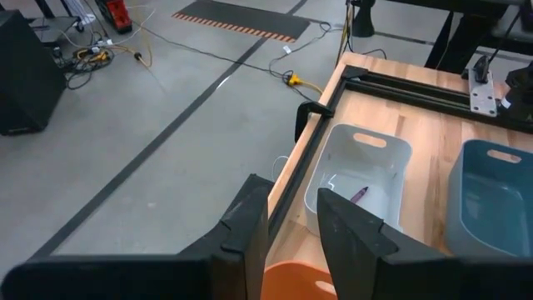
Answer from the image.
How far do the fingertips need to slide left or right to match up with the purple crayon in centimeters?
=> right: 14.6 centimetres
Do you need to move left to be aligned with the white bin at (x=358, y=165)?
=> no
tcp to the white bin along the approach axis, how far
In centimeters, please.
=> 38.4 centimetres
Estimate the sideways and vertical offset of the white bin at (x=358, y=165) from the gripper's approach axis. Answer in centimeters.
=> right: 16.1 centimetres / down: 14.5 centimetres
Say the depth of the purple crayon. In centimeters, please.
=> 47.3 centimetres
